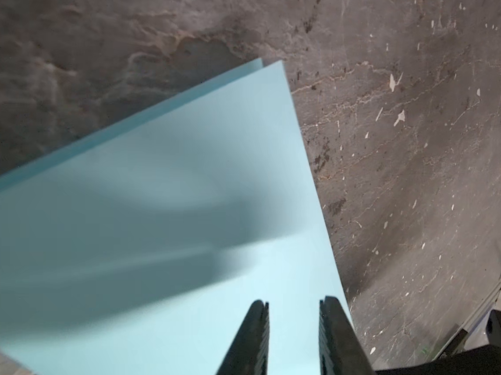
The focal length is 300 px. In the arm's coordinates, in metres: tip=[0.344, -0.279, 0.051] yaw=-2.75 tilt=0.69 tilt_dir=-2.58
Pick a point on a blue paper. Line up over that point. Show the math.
Blue paper: pixel (107, 259)
Where the gripper would land: (236, 258)
Error right in the image: about -0.041 m
Error up in the image: about 0.020 m
Image right, in the arm's axes = (cos(yaw), sin(yaw)) = (cos(-2.75), sin(-2.75)) = (-0.924, -0.382)
Image up, in the arm's axes = (-sin(yaw), cos(yaw)) = (0.382, -0.924)
Move = error right * image right + error up * image up = -0.041 * (-0.924, -0.382) + 0.020 * (0.382, -0.924) = (0.046, -0.003) m
Target = tip + move = (0.344, -0.279) + (0.046, -0.003) = (0.390, -0.282) m
Length of the move = sqrt(0.046^2 + (-0.003)^2) = 0.046 m
Lined up before moving (within 0.02 m)? 0.046 >= 0.02, so no
